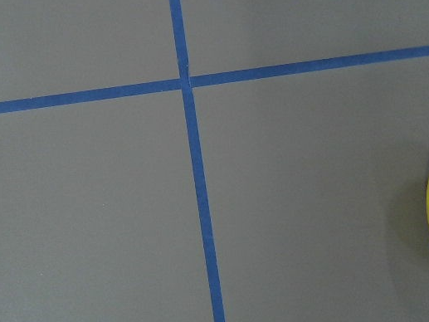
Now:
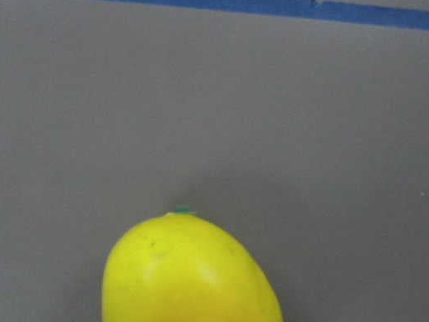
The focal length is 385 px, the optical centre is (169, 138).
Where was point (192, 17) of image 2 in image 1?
[408, 62]
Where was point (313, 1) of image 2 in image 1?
out of view
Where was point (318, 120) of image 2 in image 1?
out of view
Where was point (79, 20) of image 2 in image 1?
[354, 76]
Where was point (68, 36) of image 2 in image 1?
[351, 85]
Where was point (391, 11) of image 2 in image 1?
out of view
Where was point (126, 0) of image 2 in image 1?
[375, 61]
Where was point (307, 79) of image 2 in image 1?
out of view
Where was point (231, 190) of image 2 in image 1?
out of view
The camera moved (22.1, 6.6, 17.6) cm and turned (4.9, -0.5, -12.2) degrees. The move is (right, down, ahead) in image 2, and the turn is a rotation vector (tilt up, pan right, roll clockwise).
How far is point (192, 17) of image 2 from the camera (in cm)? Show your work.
Match in image 1: (408, 62)
Lens distortion: small
With the camera's turn undone = (408, 62) rotated by (-4.9, 0.5, 12.2) degrees = (418, 147)
Shift in x = 418 - 192 = 226 px
Pixels from centre = 418 - 169 = 249 px
Depth = (focal length * move right - pixels from centre * move ahead) / shift = (385 * 22.1 - 249 * 17.6) / 226 = (8508.5 - 4382.4) / 226 = 4126.1 / 226 = 18.3 cm
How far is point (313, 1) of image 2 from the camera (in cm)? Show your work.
Match in image 1: out of view, so can't triangulate
Depth by eye: about 18.4 cm
